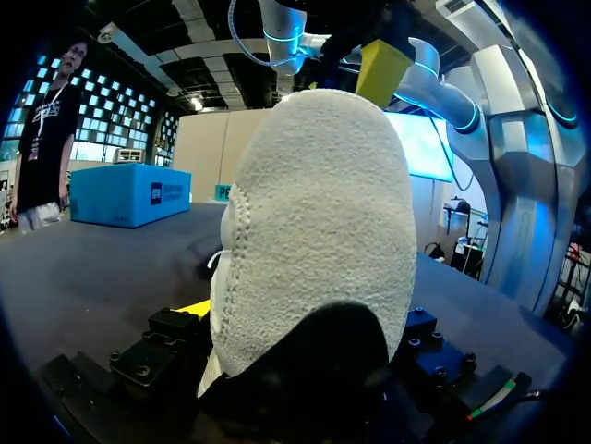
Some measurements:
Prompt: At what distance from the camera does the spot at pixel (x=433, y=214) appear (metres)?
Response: 2.339 m from the camera.

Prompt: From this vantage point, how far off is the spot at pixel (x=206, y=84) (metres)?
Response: About 4.300 m.

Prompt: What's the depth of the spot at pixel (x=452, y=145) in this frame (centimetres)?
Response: About 45.1 cm.

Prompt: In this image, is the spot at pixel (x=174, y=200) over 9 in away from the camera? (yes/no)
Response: yes

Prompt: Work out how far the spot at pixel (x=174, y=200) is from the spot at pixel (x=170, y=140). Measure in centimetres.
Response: Roughly 639.8 cm.

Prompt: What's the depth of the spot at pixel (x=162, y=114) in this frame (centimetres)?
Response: The camera is 451.7 cm from the spot at pixel (x=162, y=114).

